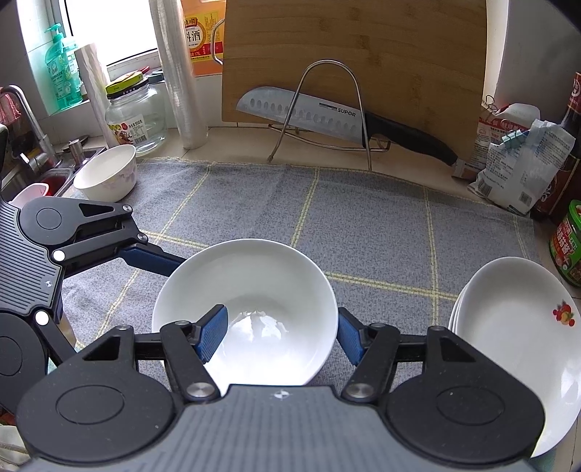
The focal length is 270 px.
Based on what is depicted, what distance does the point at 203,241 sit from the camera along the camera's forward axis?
11.23 inches

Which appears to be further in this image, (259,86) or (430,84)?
(259,86)

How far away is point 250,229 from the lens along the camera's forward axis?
289 mm

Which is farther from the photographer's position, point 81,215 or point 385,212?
point 385,212

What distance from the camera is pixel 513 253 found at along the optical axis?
0.793 ft

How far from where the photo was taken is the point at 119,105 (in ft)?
1.174

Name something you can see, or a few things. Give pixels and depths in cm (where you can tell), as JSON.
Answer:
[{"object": "grey checked mat", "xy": [363, 225], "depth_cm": 28.6}, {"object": "knife", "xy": [309, 114], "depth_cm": 31.5}, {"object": "flowered bowl", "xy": [106, 173]}, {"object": "orange-labelled jug", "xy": [198, 35], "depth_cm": 33.3}, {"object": "bamboo cutting board", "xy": [363, 47], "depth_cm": 25.2}, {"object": "green soap bottle", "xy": [61, 69]}]

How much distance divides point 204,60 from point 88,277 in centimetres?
39.0

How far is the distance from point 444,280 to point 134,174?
41.7 cm

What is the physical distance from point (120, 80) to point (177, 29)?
143mm

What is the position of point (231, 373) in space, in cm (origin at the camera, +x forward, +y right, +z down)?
(14.6, -2.9, 7.3)

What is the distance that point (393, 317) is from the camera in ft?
0.710

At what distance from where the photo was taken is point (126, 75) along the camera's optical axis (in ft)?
1.136

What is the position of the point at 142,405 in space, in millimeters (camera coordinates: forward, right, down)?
(47, -31, 35)

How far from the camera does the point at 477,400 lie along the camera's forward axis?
0.043 m

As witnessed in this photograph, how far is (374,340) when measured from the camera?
0.086 meters

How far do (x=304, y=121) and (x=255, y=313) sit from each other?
26.2 centimetres

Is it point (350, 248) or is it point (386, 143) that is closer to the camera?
point (350, 248)
